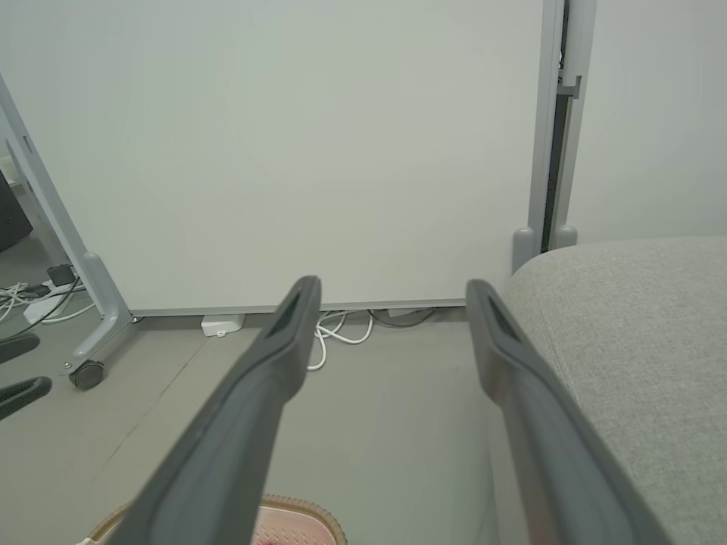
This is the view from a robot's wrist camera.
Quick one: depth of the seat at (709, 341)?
About 23.6 cm.
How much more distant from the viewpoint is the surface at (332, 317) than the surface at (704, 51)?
It's 44.7 cm deeper.
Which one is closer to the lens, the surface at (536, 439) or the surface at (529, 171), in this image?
That would be the surface at (536, 439).
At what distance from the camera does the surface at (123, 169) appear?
The depth is 76.4 cm.
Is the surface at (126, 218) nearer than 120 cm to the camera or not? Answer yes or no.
yes
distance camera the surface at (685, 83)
It's 51.8 cm away.
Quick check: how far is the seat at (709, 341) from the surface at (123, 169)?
About 92.7 cm apart.
